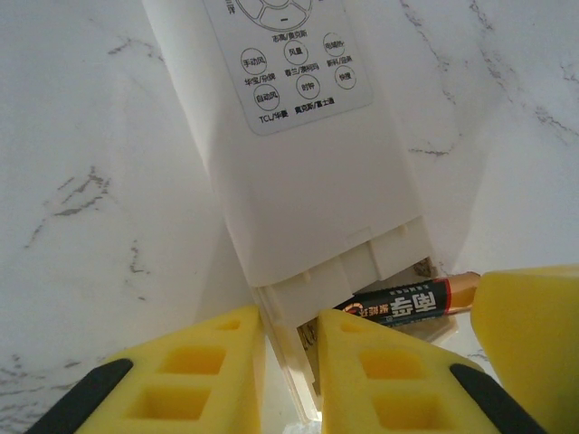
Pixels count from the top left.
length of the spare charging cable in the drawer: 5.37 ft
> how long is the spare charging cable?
The spare charging cable is 5.37 ft long.
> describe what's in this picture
A yellow gripper is at the open battery compartment of a white remote control, with a black and copper-coloured battery at the opening, on a white marble-patterned surface.
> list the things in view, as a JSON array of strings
["remote control", "battery", "yellow gripper fingers", "marble-patterned surface"]
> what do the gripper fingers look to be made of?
Yellow plastic, probably 3D printed
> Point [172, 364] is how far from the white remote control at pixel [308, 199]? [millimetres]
approximately 45mm
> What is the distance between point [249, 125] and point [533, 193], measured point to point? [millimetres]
approximately 125mm
